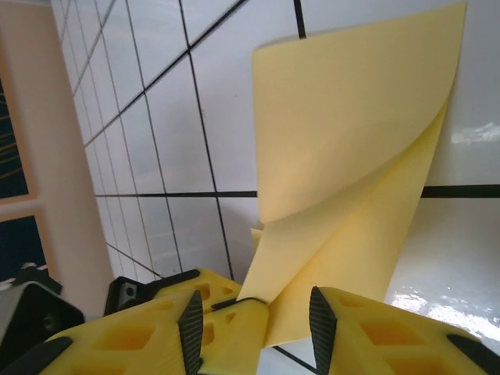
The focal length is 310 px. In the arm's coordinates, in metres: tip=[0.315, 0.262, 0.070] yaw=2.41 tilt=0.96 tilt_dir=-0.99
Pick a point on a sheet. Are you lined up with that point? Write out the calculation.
Sheet: pixel (343, 156)
Spot straight below the gripper: (369, 252)
Offset right in the image ~ -0.015 m
Offset up in the image ~ 0.038 m
Image right, in the arm's axes = (cos(yaw), sin(yaw)) = (cos(2.41), sin(2.41)) = (-0.744, 0.668)
Image up, in the arm's axes = (-sin(yaw), cos(yaw)) = (-0.668, -0.744)
Move = offset right * image right + offset up * image up = -0.015 * (-0.744, 0.668) + 0.038 * (-0.668, -0.744) = (-0.014, -0.038) m
New position = tip + move = (0.315, 0.262) + (-0.014, -0.038) = (0.301, 0.224) m
Distance to move = sqrt((-0.014)**2 + (-0.038)**2) = 0.040 m
Lined up (within 0.02 m)? 0.040 >= 0.02, so no
